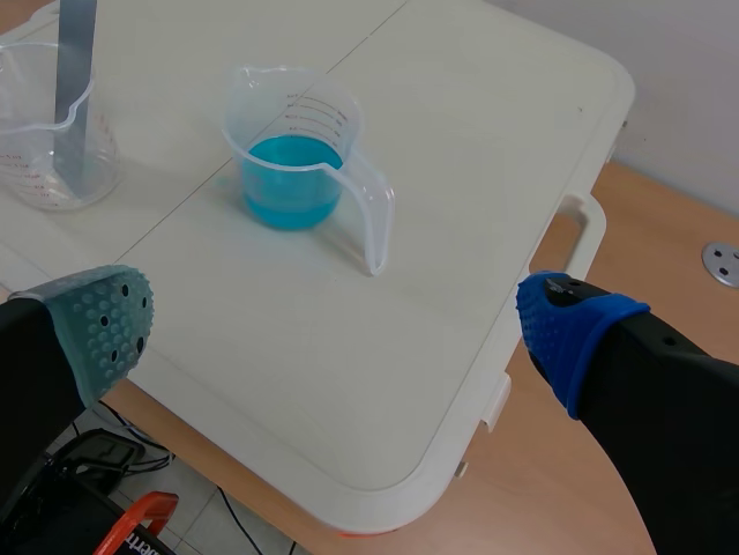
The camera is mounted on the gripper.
Prompt: Compared with the spot at pixel x=243, y=78, is the spot at pixel x=562, y=79 closer to the camera?
A: No
B: Yes
Response: A

Prompt: Say which is more distant from the camera: the spot at pixel x=656, y=504 or the spot at pixel x=308, y=289.
A: the spot at pixel x=308, y=289
B: the spot at pixel x=656, y=504
Response: A

Prompt: nearer the camera? the spot at pixel x=9, y=120 or the spot at pixel x=564, y=368
A: the spot at pixel x=564, y=368
B: the spot at pixel x=9, y=120
Response: A

Prompt: Between the spot at pixel x=243, y=78 and the spot at pixel x=308, y=289, how far is it?
A: 6.2cm
B: 15.2cm
C: 9.8cm
D: 4.0cm
Response: B

